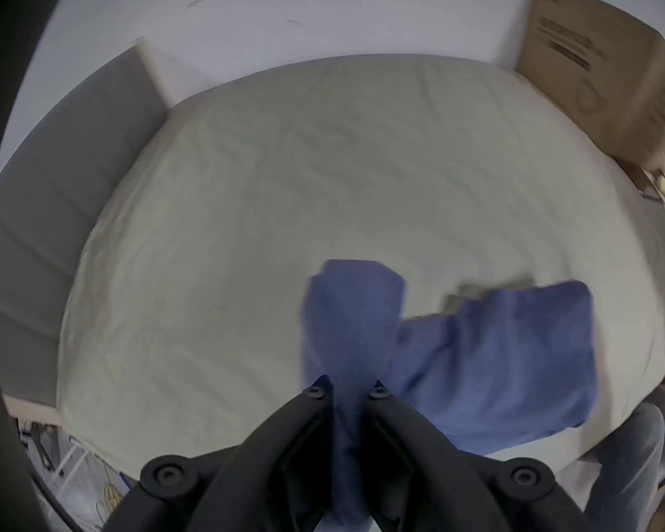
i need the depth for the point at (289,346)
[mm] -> 258 mm
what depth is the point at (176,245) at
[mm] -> 356 mm
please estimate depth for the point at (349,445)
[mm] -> 78 mm
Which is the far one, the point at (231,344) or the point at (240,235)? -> the point at (240,235)
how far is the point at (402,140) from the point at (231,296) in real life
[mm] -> 380 mm
